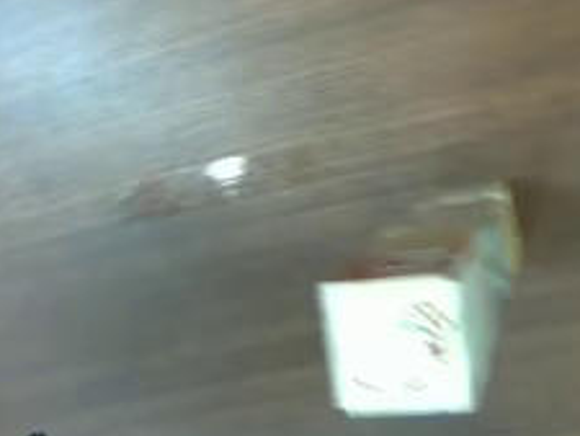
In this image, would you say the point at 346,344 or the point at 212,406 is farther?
the point at 212,406

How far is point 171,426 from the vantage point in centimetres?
38.8

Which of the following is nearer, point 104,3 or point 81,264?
point 104,3

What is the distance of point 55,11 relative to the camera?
0.369 metres

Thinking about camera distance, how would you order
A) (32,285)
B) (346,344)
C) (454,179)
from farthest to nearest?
(32,285)
(454,179)
(346,344)

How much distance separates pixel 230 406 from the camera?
37.6 cm

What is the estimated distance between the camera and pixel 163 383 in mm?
385

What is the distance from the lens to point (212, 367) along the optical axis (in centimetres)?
37.5

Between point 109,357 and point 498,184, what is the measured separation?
0.189 meters

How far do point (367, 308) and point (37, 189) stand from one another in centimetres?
23.8

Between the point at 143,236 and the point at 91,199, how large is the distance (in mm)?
27

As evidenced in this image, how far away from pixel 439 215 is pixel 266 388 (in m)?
0.134

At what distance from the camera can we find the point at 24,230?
0.393 meters

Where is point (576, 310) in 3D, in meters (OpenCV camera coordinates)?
(0.112, 0.037, 0.317)

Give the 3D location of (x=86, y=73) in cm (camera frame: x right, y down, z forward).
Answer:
(-8.2, -6.1, 37.0)

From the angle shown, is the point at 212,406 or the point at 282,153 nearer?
the point at 282,153

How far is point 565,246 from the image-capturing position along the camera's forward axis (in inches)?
12.35

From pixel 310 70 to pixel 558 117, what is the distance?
0.327 feet

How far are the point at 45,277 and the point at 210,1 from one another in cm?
14.3

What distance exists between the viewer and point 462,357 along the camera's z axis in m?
0.182

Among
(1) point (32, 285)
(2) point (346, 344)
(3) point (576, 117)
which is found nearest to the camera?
(2) point (346, 344)

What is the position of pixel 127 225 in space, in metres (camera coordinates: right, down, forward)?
(-0.066, 0.003, 0.376)

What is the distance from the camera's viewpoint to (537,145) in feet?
1.019
